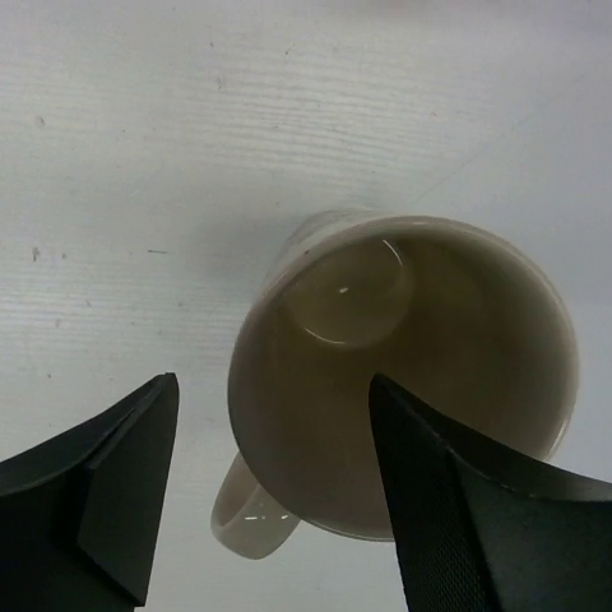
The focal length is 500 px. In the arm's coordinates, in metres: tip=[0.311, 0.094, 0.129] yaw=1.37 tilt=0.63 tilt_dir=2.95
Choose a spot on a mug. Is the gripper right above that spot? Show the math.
Mug: at (427, 302)
Going straight down, the gripper lands at: (273, 292)
Offset right in the picture ≈ 0.072 m
Offset up in the picture ≈ 0.002 m
Picture right, in the arm's axes = (cos(yaw), sin(yaw)) = (cos(1.37), sin(1.37)) = (0.199, 0.980)
Picture up, in the arm's axes = (-sin(yaw), cos(yaw)) = (-0.980, 0.199)
Move = offset right × picture right + offset up × picture up = 0.072 × (0.199, 0.980) + 0.002 × (-0.980, 0.199) = (0.012, 0.071) m
Goal = tip + move = (0.311, 0.094) + (0.012, 0.071) = (0.323, 0.165) m
Length of the move = √(0.012² + 0.071²) = 0.072 m
Lined up (within 0.02 m)? 0.072 ≥ 0.02, so no
